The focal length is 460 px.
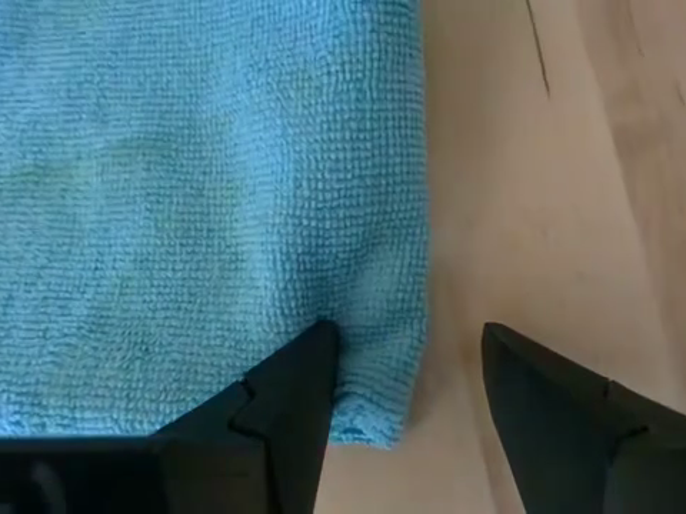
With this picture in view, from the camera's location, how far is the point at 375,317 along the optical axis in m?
0.10

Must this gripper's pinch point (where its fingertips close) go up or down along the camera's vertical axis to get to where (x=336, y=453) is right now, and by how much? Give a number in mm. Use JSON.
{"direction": "down", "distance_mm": 26}

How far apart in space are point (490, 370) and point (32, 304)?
0.348 feet

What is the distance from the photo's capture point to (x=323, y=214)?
0.10m

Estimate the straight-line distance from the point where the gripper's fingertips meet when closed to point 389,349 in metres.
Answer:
0.01

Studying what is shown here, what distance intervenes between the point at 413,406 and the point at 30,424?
8.3 cm

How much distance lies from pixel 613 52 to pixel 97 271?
0.13 meters

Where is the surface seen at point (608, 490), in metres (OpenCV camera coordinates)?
(0.035, 0.031, 0.058)

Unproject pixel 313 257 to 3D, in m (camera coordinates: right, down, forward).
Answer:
(-0.006, 0.000, 0.099)

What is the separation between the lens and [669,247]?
10.1 cm

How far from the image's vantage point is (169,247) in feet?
0.36

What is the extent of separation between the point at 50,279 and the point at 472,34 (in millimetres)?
118

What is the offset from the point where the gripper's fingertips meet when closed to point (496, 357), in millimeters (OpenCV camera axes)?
(16, 1, -16)

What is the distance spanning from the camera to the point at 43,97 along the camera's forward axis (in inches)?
4.79

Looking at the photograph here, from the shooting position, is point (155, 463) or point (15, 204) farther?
point (15, 204)

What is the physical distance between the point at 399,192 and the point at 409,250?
0.01 metres

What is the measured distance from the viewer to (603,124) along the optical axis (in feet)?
0.35

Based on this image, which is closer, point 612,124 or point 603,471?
point 603,471

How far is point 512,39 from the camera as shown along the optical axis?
0.366ft

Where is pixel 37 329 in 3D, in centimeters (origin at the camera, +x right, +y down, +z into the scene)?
(-7.0, 1.7, 10.9)

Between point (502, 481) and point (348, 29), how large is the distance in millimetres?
105

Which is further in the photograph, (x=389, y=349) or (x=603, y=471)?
(x=389, y=349)

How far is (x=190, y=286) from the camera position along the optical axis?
0.11 meters

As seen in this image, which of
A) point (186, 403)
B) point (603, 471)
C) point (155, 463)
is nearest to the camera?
point (155, 463)

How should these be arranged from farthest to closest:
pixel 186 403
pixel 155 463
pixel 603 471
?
1. pixel 186 403
2. pixel 603 471
3. pixel 155 463

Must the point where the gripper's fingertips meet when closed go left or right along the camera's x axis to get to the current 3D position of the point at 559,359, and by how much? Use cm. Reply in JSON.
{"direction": "right", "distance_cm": 2.3}

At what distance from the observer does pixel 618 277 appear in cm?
10.2
